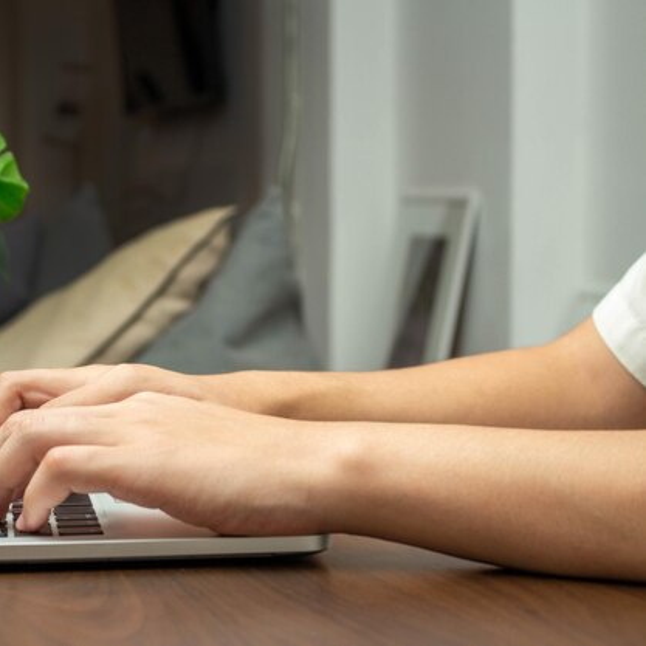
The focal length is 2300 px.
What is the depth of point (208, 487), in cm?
116.8
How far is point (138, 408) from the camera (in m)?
1.214
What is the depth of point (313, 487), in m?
1.169
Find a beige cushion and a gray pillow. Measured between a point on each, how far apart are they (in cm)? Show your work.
Beige cushion: pixel (90, 313), depth ≈ 264.2 cm
Gray pillow: pixel (243, 307), depth ≈ 259.3 cm
Gap in the image plane ≈ 17.4 cm
Depth gap = 264.2 − 259.3 = 4.9 cm
Straight-line distance = √(gap in the image plane² + depth gap²) = √(17.4² + 4.9²) = 18.1 cm
